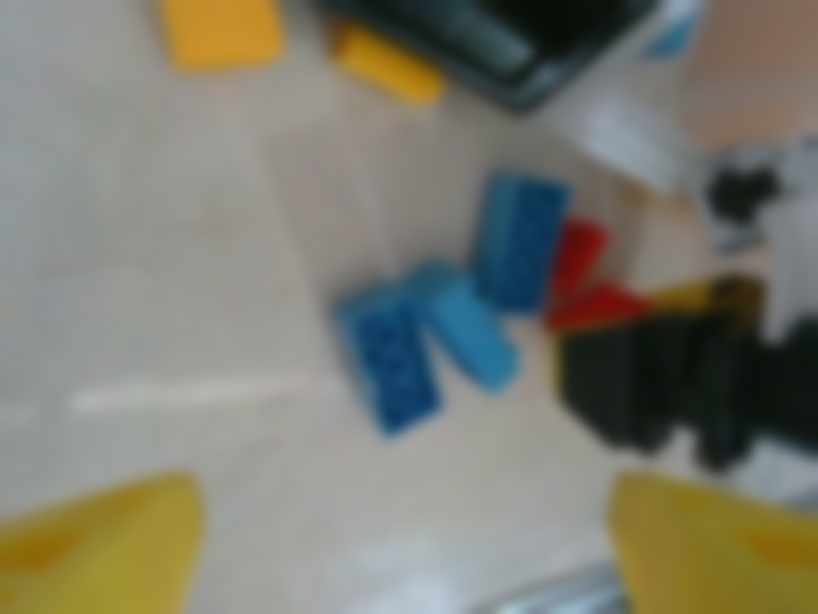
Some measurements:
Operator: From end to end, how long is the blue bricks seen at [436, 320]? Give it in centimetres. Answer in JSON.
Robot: {"answer_cm": 7.0}
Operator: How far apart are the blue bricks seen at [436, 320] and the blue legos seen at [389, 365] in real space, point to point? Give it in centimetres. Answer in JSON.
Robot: {"answer_cm": 2.9}
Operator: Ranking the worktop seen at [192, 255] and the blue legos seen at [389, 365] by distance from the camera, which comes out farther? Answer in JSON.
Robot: {"answer": "blue legos"}
